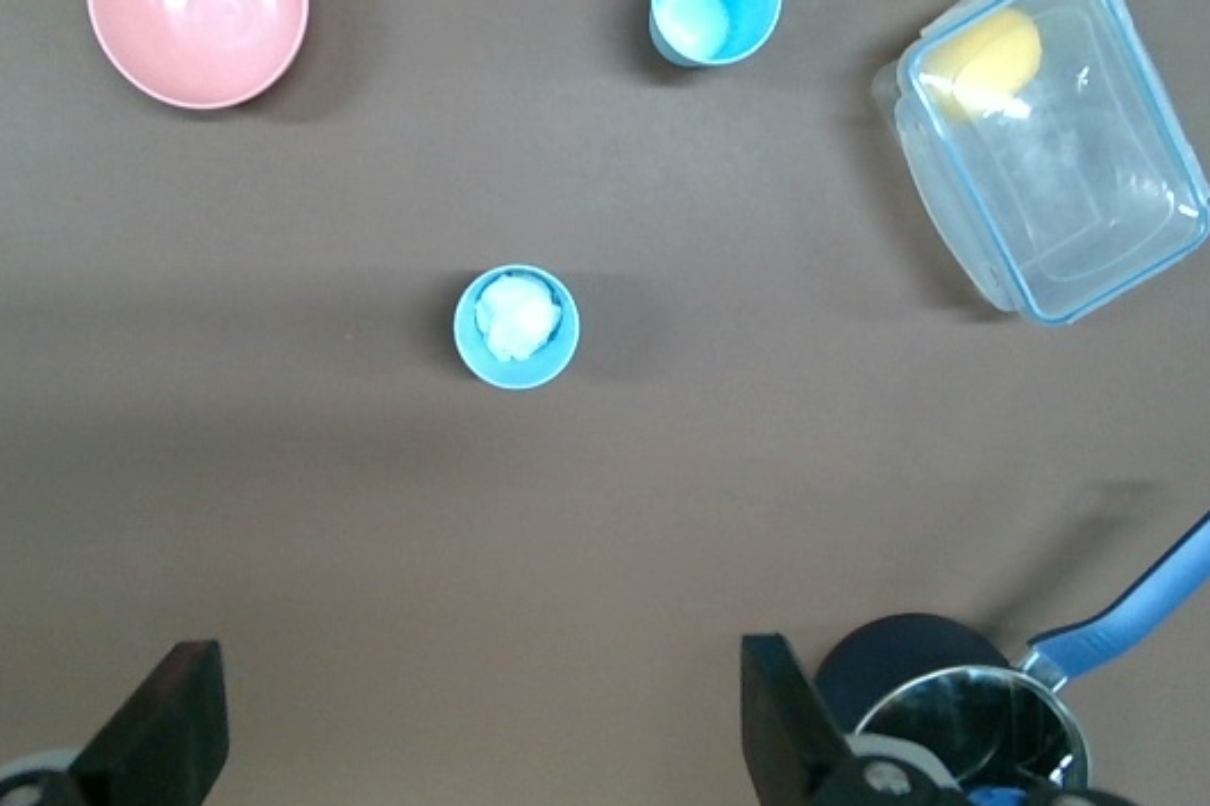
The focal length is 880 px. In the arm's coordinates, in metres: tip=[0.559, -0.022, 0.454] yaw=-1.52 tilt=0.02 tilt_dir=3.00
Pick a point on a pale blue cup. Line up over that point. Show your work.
Pale blue cup: at (516, 328)
Spot straight below the gripper: (523, 327)
Error right in the image ~ -0.005 m
Error up in the image ~ 0.000 m
Image right, in the arm's axes = (cos(yaw), sin(yaw)) = (cos(-1.52), sin(-1.52)) = (0.051, -0.999)
Image up, in the arm's axes = (-sin(yaw), cos(yaw)) = (0.999, 0.051)
Move = error right * image right + error up * image up = -0.005 * (0.051, -0.999) + 0.000 * (0.999, 0.051) = (0.000, 0.005) m
Target = tip + move = (0.559, -0.022) + (0.000, 0.005) = (0.559, -0.017) m
Length of the move = sqrt(0.000**2 + 0.005**2) = 0.005 m
Lined up before the move (within 0.02 m)? 0.005 < 0.02, so yes
